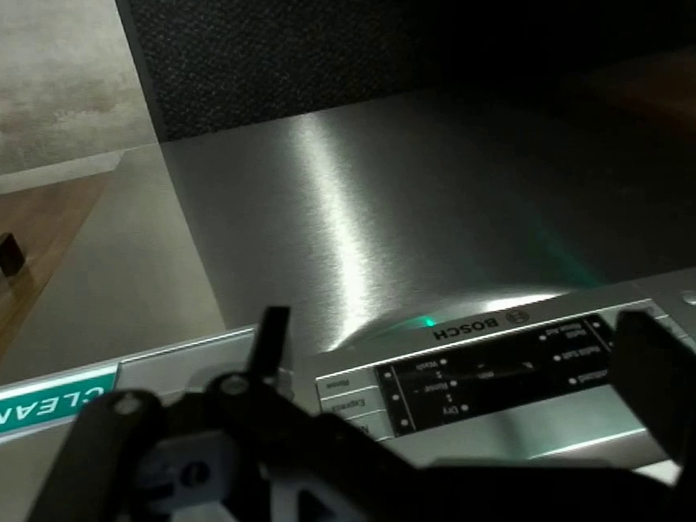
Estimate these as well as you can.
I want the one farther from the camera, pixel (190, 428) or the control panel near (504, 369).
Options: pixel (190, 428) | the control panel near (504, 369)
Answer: the control panel near (504, 369)
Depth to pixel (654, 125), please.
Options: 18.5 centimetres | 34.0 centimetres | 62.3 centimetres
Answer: 62.3 centimetres
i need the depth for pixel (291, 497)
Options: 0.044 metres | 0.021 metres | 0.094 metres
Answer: 0.094 metres
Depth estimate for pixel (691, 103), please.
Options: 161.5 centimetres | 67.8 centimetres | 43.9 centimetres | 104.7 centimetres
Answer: 67.8 centimetres
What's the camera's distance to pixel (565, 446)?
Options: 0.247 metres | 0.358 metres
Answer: 0.247 metres
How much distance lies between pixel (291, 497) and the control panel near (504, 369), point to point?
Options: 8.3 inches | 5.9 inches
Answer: 8.3 inches
